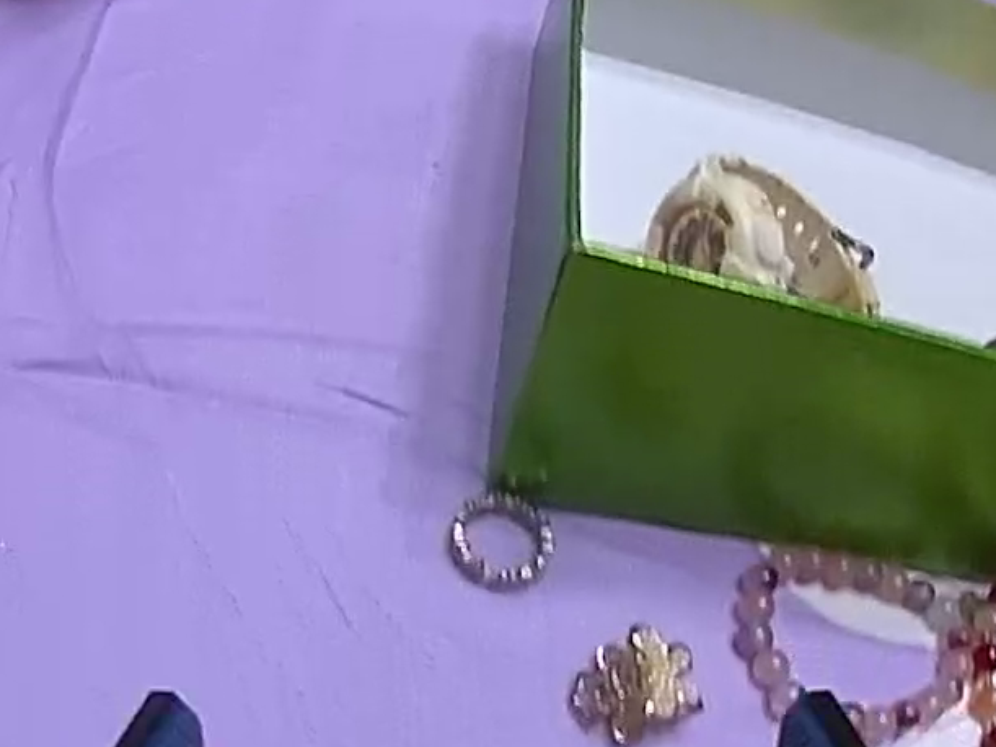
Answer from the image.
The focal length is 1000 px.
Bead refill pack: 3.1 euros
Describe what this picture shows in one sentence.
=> An open green box with a gold-coloured piece inside sits on a purple surface, with a silvery ring-shaped item, a gold ornament and pink beaded jewellery nearby, and two dark gripper tips at the bottom edge.
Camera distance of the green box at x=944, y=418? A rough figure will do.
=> 19 centimeters
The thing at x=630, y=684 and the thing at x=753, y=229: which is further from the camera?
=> The thing at x=753, y=229
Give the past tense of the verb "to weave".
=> Wove
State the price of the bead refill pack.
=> 3.1 euros
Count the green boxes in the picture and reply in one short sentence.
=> There is one green box.
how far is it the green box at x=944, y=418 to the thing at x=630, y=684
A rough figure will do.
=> 8 centimeters
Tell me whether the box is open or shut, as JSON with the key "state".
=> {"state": "open"}
